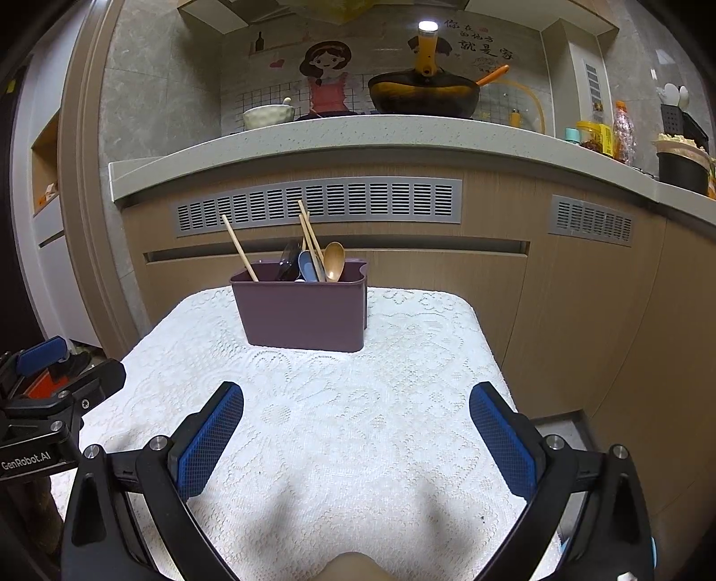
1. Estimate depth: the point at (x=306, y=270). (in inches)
15.2
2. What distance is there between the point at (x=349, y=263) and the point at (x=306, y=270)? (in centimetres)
6.2
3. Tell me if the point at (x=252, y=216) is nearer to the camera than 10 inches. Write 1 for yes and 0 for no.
0
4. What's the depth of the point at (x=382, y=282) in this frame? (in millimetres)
520
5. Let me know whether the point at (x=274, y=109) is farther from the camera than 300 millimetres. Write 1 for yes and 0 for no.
1
